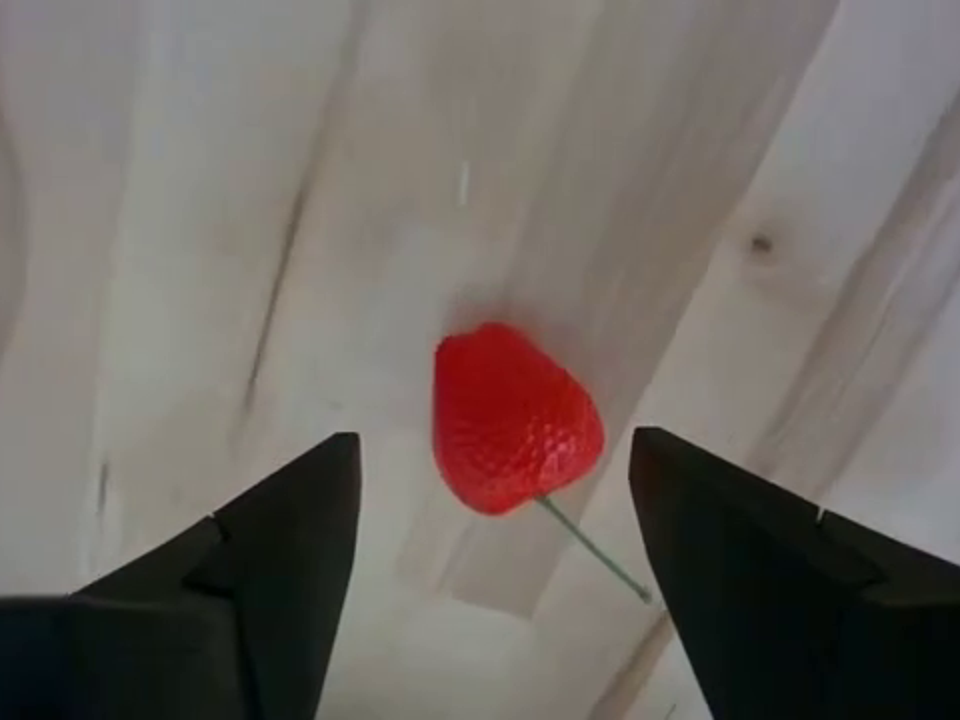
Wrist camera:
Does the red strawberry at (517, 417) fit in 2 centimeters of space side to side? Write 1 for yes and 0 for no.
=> 0
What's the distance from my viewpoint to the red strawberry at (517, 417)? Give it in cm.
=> 13.4
